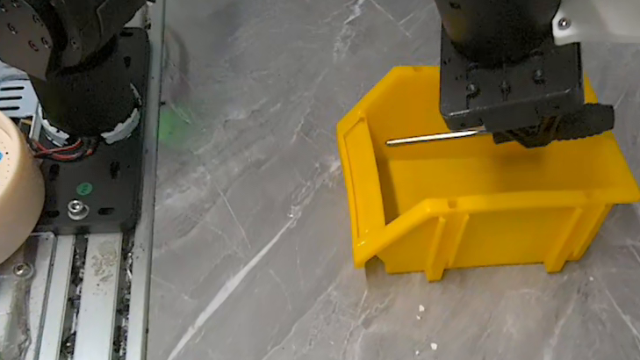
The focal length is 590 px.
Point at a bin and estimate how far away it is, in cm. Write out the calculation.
Pixel: (491, 217)
Edge pixels: (344, 180), (625, 158)
Size in pixels = sqrt((625 - 344)**2 + (180 - 158)**2) = 282 px
Real size ~ 18.2 cm
Distance from the camera = focal length * real size / size in pixels = 590 * 18.2 / 282 = 38.1 cm
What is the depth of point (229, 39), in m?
0.540
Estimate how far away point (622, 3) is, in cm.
26.0
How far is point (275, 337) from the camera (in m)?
0.382
